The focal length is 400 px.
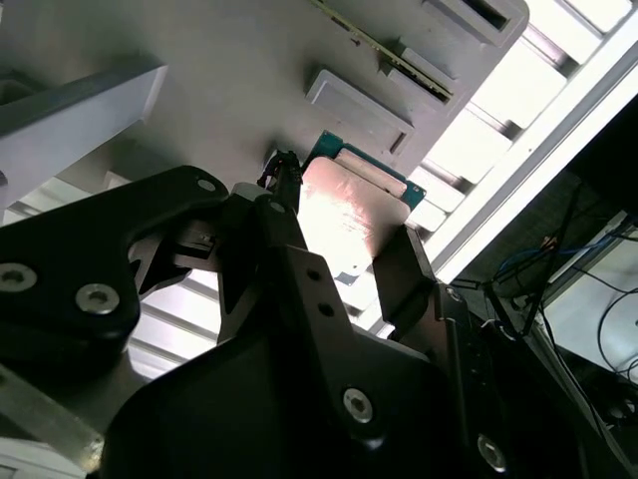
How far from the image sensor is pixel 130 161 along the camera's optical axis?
22.7 centimetres

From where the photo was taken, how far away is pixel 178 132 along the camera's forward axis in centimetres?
21.7

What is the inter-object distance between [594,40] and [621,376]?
5.814 ft

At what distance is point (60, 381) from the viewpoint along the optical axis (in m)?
0.060

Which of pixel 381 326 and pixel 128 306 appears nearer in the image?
pixel 128 306

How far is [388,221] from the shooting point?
0.490ft

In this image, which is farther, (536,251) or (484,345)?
(536,251)

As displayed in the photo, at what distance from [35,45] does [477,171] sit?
0.246 m

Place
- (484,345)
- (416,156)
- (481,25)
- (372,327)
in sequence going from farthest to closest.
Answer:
(372,327) → (416,156) → (481,25) → (484,345)

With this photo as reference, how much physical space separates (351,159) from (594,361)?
1596 mm

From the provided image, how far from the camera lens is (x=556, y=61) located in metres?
0.201

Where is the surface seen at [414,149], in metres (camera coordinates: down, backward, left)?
(-0.048, -0.218, -0.053)

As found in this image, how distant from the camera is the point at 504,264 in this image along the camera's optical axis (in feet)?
4.131

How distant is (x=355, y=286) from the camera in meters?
0.282

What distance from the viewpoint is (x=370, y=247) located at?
156 millimetres

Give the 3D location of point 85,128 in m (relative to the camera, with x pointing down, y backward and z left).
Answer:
(-0.041, -0.148, 0.088)

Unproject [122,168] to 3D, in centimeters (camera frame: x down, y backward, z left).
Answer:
(-4.0, -23.0, 11.5)

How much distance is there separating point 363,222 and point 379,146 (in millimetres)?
79

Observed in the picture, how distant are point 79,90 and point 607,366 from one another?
1.712 meters

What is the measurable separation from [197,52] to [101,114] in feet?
0.210

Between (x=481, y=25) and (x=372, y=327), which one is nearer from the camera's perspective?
(x=481, y=25)

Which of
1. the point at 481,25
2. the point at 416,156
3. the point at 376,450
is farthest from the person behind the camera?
the point at 416,156

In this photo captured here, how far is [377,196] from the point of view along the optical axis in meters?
0.144
